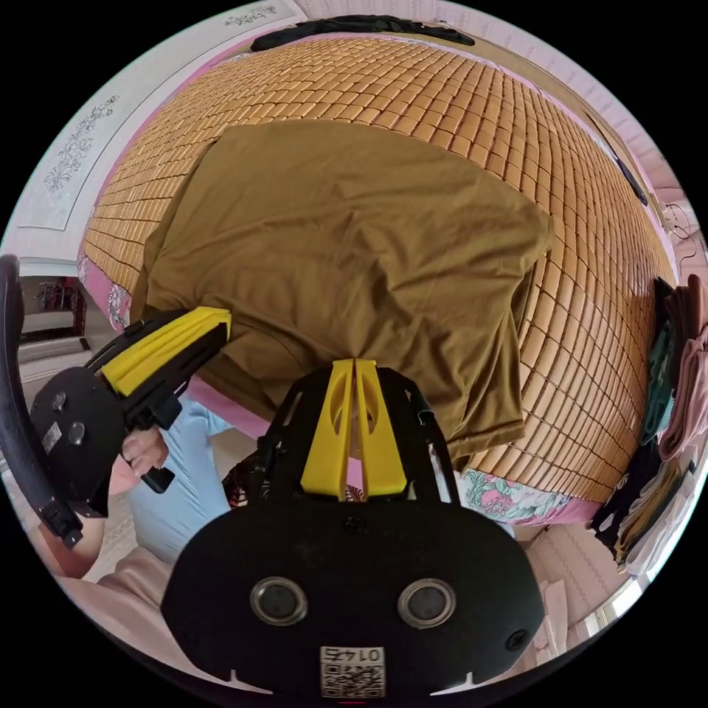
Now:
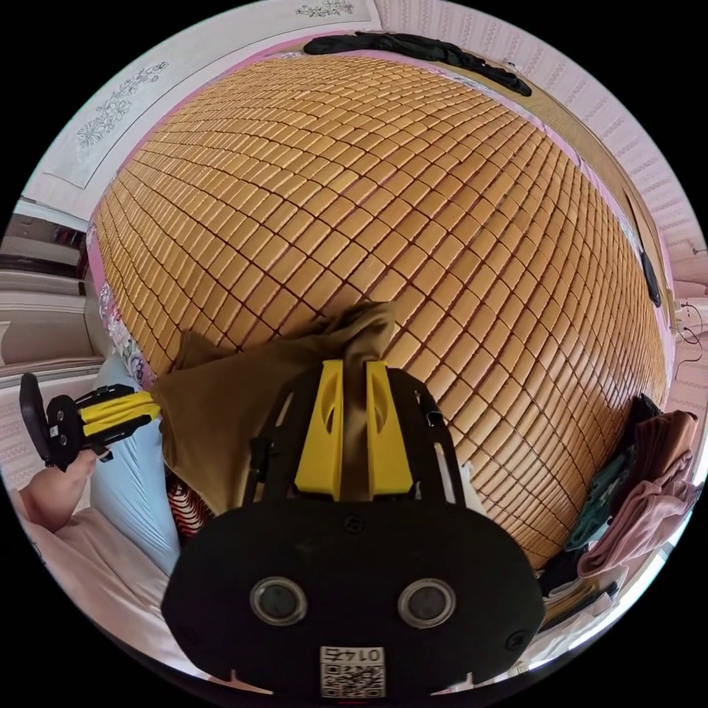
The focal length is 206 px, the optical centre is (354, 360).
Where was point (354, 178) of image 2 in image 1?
[378, 113]
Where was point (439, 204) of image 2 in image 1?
[456, 125]
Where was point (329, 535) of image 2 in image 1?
on the gripper
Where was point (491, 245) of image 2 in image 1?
[508, 151]
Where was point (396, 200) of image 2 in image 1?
[422, 124]
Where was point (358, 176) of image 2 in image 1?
[381, 112]
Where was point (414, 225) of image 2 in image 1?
[445, 139]
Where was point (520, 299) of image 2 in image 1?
[545, 188]
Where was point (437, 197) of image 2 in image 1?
[452, 121]
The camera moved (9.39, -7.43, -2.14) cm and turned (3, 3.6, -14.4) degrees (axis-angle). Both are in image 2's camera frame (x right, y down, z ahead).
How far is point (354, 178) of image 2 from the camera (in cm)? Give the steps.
In image 1: (378, 113)
Lens distortion: too large to triangulate
Depth: about 17.8 cm
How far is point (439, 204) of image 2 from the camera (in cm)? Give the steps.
In image 1: (456, 125)
Lens distortion: too large to triangulate
Depth: about 17.5 cm
